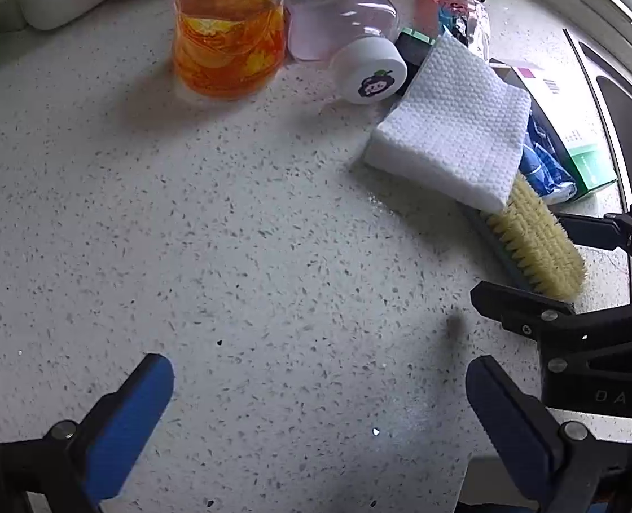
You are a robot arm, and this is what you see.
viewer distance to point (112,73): 165 millimetres
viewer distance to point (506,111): 164 millimetres
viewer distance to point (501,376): 87 millimetres
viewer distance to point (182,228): 149 millimetres
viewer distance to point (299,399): 138 millimetres
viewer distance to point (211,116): 167 millimetres
